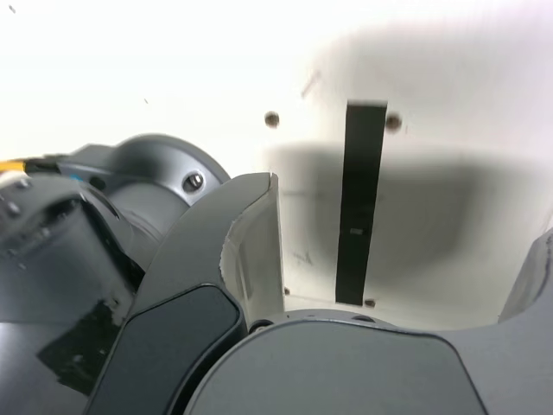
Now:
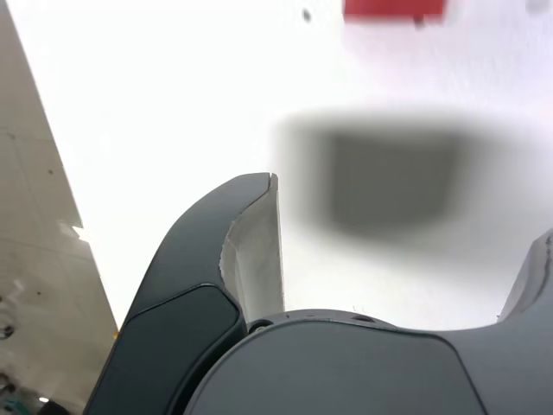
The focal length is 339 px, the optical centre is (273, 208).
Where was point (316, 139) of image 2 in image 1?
out of view
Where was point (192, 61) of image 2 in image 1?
out of view
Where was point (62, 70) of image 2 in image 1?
out of view
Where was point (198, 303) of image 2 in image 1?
on the gripper
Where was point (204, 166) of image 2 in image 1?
out of view
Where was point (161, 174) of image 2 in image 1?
out of view
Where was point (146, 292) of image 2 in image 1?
on the gripper
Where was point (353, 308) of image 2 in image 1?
out of view
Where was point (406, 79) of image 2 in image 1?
out of view
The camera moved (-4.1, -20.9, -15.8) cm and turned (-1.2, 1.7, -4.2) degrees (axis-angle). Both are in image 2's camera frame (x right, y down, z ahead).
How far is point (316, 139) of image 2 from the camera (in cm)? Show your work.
In image 1: out of view, so can't triangulate
Depth ≈ 21.7 cm
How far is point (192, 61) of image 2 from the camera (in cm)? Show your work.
In image 1: out of view, so can't triangulate
Depth ≈ 21.0 cm
